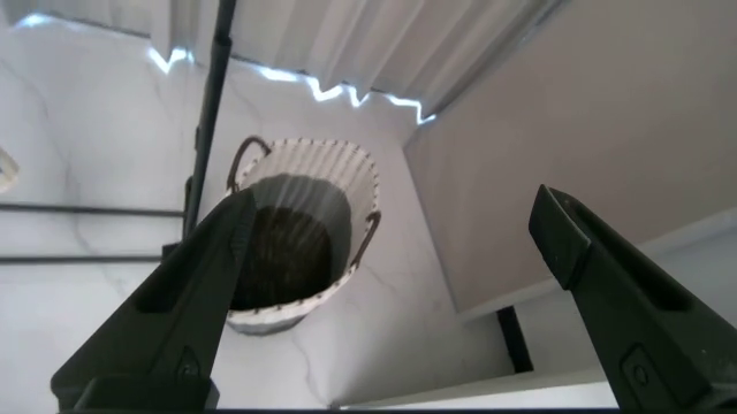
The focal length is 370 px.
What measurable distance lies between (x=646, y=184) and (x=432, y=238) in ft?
2.508

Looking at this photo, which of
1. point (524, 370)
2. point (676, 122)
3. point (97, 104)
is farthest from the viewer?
point (524, 370)

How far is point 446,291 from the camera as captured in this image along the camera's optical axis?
1.454m

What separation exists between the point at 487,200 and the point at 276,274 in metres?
0.779

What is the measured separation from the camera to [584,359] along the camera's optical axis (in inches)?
46.09

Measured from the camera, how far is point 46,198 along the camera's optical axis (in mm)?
984

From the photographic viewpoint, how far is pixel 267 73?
1518 millimetres

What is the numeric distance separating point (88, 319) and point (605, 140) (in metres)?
1.460

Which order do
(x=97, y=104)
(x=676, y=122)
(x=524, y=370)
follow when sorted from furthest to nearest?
1. (x=524, y=370)
2. (x=97, y=104)
3. (x=676, y=122)

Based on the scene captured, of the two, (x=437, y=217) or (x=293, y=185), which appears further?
(x=437, y=217)

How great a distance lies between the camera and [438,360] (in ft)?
4.277

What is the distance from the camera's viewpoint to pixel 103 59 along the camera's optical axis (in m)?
1.223

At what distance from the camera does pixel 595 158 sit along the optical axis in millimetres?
1067

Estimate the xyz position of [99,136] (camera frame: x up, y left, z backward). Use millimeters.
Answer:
(217, 805, -1117)

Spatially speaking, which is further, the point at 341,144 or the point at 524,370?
the point at 524,370

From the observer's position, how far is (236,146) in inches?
51.91

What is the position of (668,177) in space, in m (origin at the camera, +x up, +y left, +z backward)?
(0.076, -0.770, -0.927)

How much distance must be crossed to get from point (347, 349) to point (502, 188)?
29.89 inches

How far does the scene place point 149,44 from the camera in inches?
52.21

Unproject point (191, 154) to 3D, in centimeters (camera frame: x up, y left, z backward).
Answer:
(17.6, 57.2, -122.7)

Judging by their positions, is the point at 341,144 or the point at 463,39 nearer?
the point at 341,144

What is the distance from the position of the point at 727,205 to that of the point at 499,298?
2.124ft

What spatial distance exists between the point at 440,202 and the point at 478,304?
1.394ft
